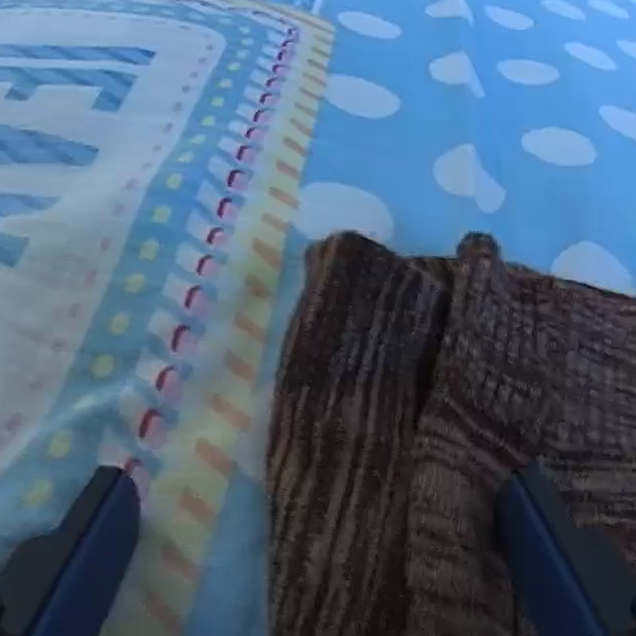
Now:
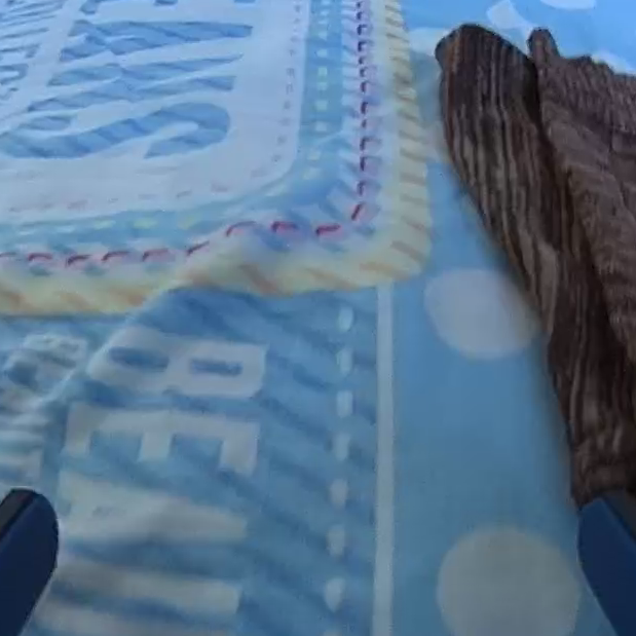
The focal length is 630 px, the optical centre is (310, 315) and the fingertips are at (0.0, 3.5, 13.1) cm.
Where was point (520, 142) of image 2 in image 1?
[377, 482]
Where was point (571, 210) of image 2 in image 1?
out of view
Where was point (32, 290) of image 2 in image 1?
out of view
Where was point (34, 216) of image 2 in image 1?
out of view
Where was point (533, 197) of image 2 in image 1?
[361, 604]
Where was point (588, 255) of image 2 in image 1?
out of view
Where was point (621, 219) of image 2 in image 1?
out of view
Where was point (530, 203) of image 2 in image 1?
[352, 616]
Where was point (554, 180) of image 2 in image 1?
[399, 582]
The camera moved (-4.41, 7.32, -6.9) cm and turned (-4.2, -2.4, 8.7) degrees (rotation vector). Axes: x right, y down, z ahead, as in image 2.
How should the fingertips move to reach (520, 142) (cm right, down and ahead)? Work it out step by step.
Same point in image 1: (377, 482)
Lens distortion: significant, but it mostly cancels in the depth
With the camera's turn undone = (377, 482) rotated by (4.2, 2.4, -8.7) degrees = (423, 421)
Shift in y = 421 - 142 = 279 px
Pixels from centre = 421 - 315 = 106 px
Depth = (focal length * move down - pixels from centre * move ahead) / shift = (630 * 7.32 - 106 * (-6.9)) / 279 = (4611.6 - (-731.4)) / 279 = 5343 / 279 = 19.2 cm
Right of the camera ≈ 6.8 cm
Down from the camera ≈ -5.6 cm
From the fingertips = (right, down, depth) - fingertips = (6.8, -5.6, 19.2) - (0.0, 3.5, 13.1) = (6.8, -9.1, 6.1) cm
Would closing now pinch that exact spot? no
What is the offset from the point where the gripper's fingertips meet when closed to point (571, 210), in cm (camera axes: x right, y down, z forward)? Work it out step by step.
Same point in image 1: out of view, so can't triangulate
Depth ≈ 16.4 cm
Right of the camera ≈ 7.3 cm
Down from the camera ≈ -2.9 cm
From the fingertips = (right, down, depth) - fingertips = (7.3, -2.9, 16.4) - (0.0, 3.5, 13.1) = (7.3, -6.4, 3.3) cm
Would closing now pinch that exact spot? no
